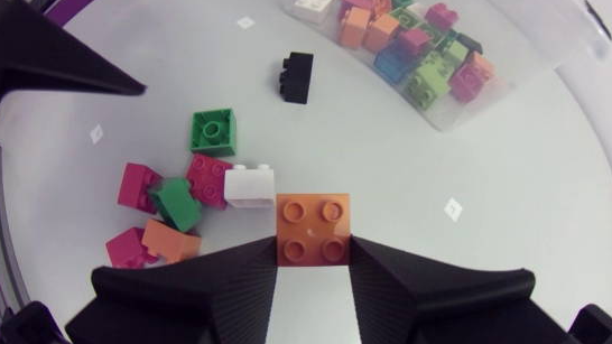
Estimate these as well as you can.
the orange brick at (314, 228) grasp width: 0.030 metres
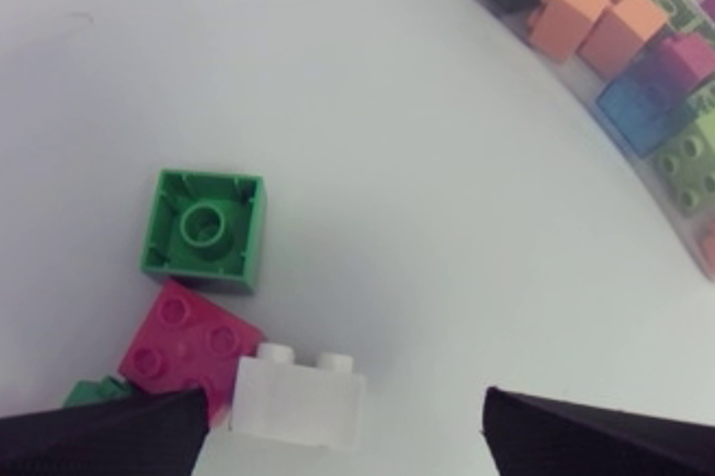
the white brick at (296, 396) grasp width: 0.020 metres
